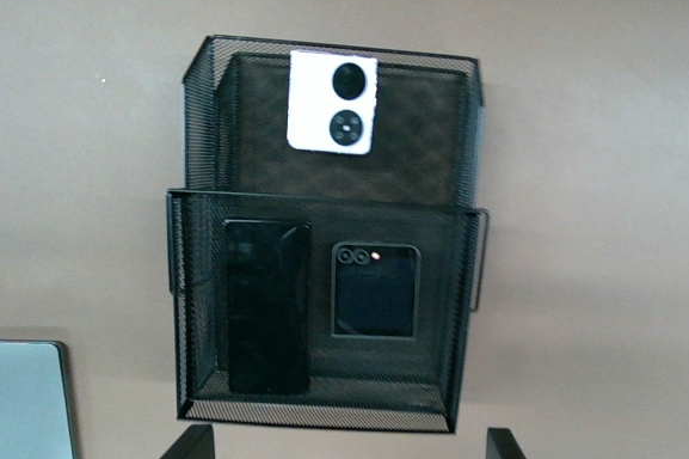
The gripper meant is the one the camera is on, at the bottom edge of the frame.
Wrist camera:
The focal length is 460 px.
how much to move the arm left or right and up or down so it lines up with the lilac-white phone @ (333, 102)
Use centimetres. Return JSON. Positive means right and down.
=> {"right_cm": -3.3, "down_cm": -18.0}
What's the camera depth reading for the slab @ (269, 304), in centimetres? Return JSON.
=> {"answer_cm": 39.2}
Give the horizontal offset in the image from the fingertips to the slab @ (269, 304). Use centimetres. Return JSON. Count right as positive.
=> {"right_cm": -8.5}
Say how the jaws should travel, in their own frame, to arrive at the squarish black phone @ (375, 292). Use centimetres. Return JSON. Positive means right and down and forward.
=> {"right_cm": 0.5, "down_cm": -1.5, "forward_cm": 22.9}
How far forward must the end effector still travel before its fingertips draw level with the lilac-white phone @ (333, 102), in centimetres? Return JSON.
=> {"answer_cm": 27.2}
